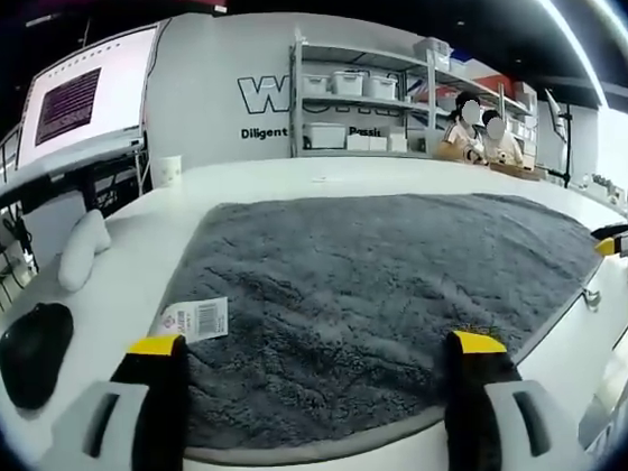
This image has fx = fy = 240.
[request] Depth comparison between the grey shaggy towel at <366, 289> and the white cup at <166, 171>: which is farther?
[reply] the white cup
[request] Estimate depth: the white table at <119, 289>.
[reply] 14.8 centimetres
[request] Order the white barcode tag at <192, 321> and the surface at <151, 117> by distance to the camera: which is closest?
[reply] the white barcode tag at <192, 321>
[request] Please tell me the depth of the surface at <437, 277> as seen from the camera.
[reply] 16.4 centimetres
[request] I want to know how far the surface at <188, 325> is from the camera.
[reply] 11.8 centimetres
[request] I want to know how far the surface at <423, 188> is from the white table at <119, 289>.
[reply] 52.3 centimetres
